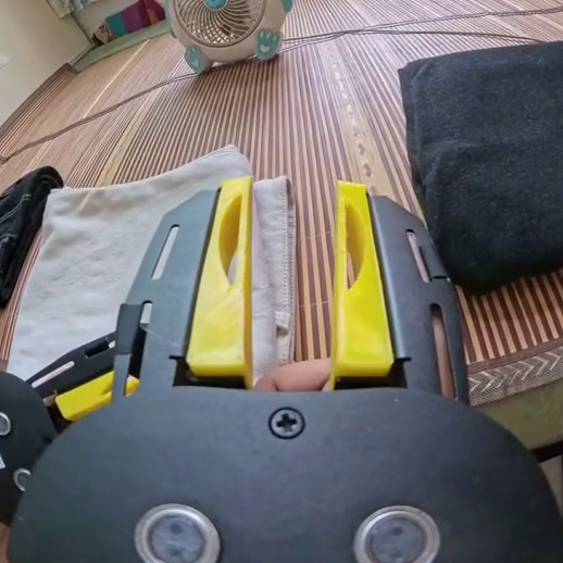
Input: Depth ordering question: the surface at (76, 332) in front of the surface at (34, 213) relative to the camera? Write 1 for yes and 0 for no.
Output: 1
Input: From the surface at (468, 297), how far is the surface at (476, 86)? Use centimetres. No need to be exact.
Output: 31 cm
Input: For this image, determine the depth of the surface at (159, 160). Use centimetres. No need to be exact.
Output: 52 cm
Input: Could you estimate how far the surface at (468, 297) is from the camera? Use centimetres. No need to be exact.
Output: 26 cm
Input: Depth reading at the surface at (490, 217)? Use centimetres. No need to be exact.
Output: 24 cm
